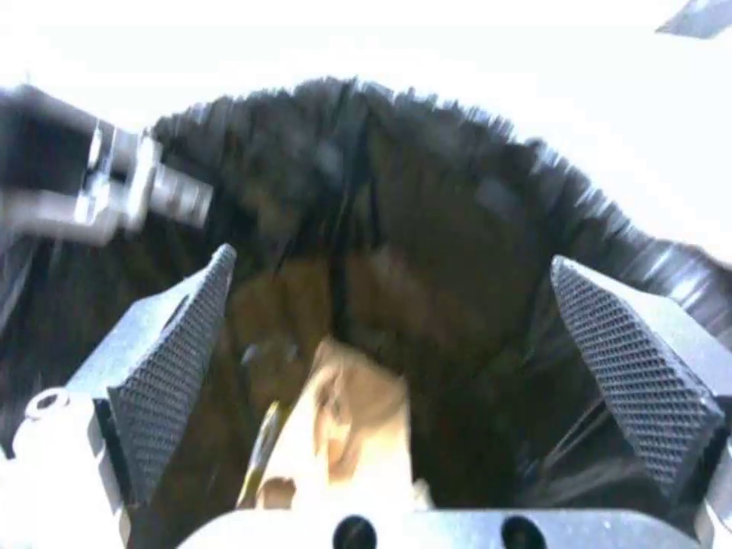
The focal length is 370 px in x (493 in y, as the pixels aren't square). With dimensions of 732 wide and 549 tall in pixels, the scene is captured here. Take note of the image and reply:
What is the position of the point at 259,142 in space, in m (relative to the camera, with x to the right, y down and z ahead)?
(-0.056, -0.051, 0.189)

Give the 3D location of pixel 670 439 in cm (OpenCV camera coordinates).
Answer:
(6.1, 2.5, 7.3)

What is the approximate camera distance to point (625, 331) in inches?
3.40

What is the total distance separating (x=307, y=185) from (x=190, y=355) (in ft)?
0.43

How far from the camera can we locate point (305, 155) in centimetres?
20.0

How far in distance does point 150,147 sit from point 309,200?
0.269 ft

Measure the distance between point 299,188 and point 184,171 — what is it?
5.9 centimetres

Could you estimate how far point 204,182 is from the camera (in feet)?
0.63

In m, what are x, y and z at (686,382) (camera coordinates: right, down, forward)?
(0.060, 0.015, 0.069)

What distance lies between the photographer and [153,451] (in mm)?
77

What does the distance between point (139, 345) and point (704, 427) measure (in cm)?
11.0

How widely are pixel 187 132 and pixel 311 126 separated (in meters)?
0.06

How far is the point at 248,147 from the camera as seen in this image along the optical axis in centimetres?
19.0

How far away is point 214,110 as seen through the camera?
0.17 metres

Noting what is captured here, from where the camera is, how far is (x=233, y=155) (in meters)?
0.19

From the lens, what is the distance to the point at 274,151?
19.4 centimetres

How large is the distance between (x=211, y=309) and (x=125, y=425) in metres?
0.04

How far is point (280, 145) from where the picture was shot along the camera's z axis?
7.61 inches
